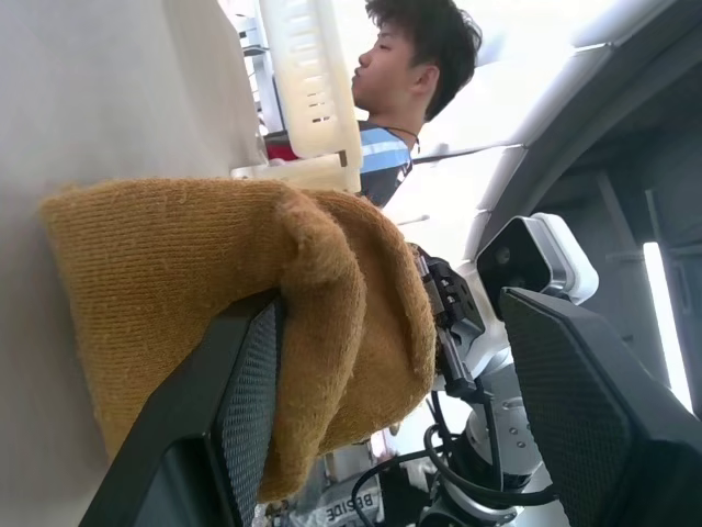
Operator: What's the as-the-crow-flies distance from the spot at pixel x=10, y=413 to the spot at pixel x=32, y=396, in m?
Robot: 0.005 m
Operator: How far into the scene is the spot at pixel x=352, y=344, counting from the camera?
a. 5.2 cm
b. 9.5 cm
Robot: b.
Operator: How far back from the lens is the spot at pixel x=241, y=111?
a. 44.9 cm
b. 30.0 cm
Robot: a.
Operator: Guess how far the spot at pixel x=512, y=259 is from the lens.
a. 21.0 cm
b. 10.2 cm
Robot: a.
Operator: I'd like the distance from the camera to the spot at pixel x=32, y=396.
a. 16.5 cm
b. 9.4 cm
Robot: b.
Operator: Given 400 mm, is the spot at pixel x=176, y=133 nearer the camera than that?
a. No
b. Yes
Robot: b.
